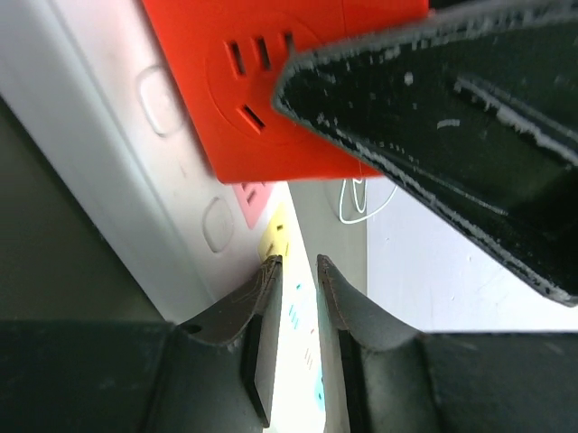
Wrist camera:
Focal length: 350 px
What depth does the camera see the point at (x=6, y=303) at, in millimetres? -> 84 millimetres
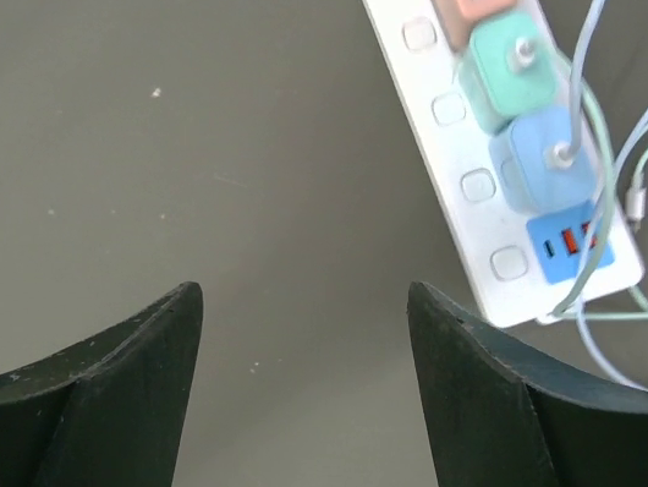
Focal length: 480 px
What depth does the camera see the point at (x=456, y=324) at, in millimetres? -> 113 millimetres
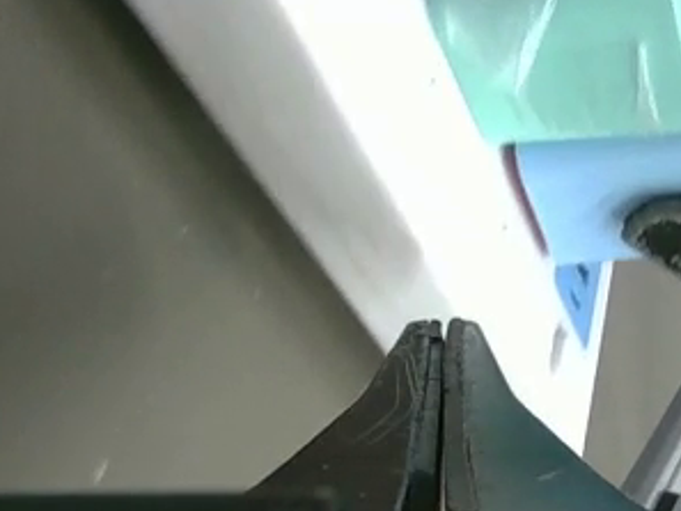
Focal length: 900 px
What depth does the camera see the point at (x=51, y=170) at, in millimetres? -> 145 millimetres
